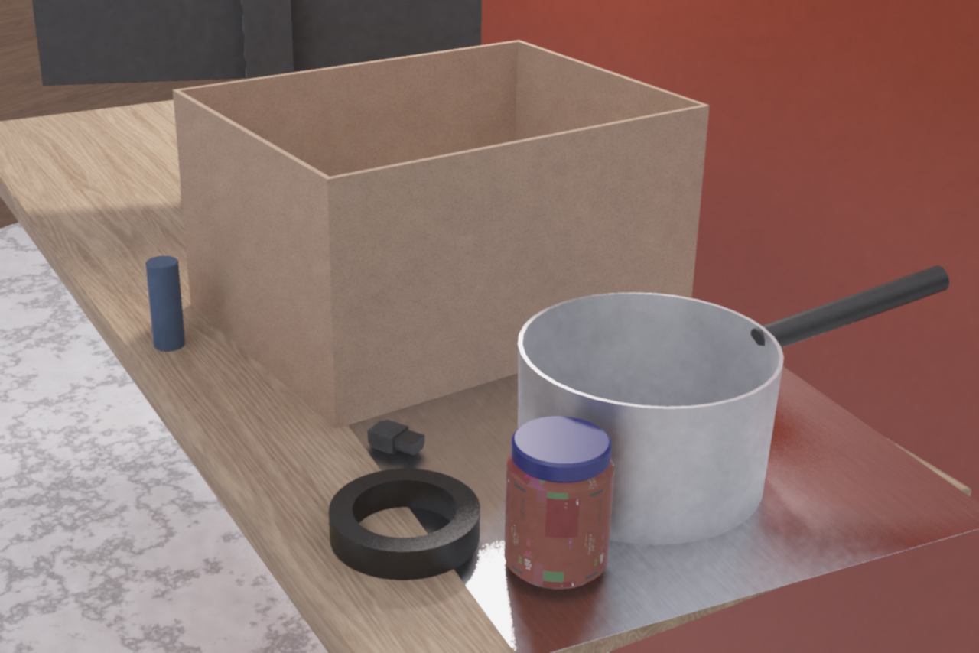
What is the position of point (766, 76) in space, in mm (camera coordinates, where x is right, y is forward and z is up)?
(316, 1524, 285)

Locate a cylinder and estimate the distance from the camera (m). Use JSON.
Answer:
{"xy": [165, 303], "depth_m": 1.226}

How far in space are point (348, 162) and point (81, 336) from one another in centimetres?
190.3

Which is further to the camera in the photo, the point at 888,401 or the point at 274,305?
the point at 888,401

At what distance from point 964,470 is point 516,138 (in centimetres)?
59.6

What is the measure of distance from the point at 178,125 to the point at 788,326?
0.60 meters

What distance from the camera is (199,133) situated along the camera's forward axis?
48.05 inches

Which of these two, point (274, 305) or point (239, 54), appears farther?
point (239, 54)

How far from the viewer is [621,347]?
1.12 meters

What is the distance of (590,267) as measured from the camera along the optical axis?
1225 millimetres

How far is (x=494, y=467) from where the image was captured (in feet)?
3.51

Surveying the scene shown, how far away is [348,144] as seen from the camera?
137.7cm

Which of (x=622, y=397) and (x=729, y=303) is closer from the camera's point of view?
(x=622, y=397)

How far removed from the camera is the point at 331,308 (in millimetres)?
1075

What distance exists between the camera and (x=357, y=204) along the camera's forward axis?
1.05 m

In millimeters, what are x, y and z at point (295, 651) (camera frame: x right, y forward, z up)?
(-304, 2096, -509)

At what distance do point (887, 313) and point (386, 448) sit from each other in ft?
2.06

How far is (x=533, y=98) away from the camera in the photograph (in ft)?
4.77
